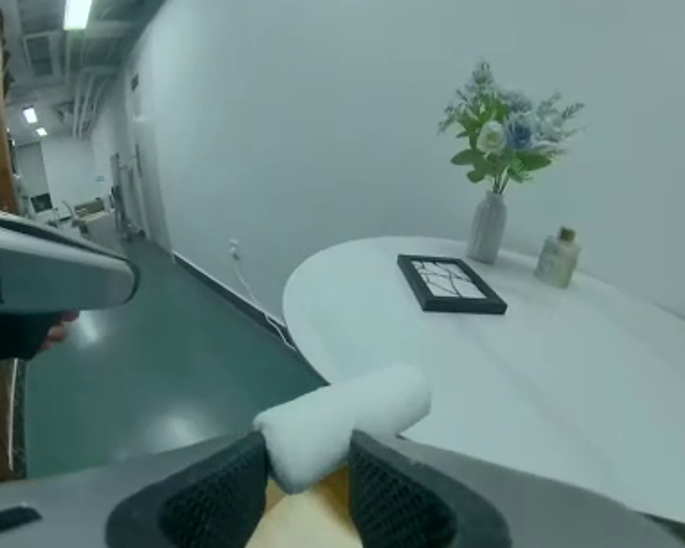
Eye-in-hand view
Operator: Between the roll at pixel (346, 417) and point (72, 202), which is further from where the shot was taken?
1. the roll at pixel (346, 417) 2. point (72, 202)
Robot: 2
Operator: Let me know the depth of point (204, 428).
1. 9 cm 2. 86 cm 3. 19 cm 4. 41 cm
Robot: 2
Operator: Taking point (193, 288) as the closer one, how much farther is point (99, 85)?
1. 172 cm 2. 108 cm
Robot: 2
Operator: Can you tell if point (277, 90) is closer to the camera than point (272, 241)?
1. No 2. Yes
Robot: 2
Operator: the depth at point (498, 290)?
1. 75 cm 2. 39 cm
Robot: 2
